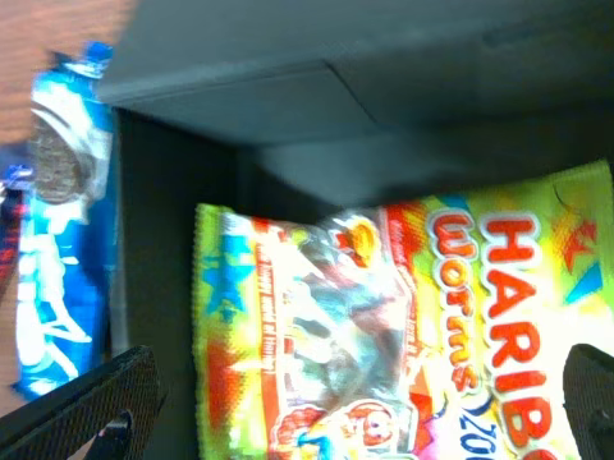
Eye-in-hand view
Operator: If the picture were gradually cropped from its left side, which of the blue Oreo packet at (69,221) or the gummy packet at (390,321) would survive longer?
Robot: The gummy packet
Operator: If this image were shown on a transparent display and viewed from its back, is the blue Oreo packet at (69,221) to the right or left of the gummy packet at (390,321)?
Robot: Right
Operator: Viewing this photo on a small screen that starts at the top and scrolls down, which of the gummy packet at (390,321) or the blue Oreo packet at (69,221) comes into view first?
Robot: The blue Oreo packet
